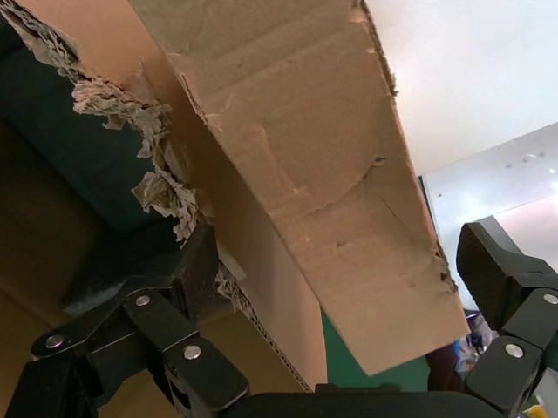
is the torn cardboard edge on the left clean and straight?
No, it's ragged and shredded.
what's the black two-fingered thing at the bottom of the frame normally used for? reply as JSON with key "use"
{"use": "gripping and picking up objects"}
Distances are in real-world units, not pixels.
The spot at x=479, y=87 from the spot at x=57, y=151, distance?
Just about 444 millimetres.
How far apart, point to point, are the brown cardboard panel at x=310, y=156 and the spot at x=46, y=125?
Approximately 396 millimetres.
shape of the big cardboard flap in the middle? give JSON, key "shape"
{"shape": "rectangular"}
Camera-to-spot at x=57, y=151 range?
434 millimetres.
Which has the larger depth value, the spot at x=436, y=40 or the brown cardboard panel at x=310, y=156?
The spot at x=436, y=40 is deeper.
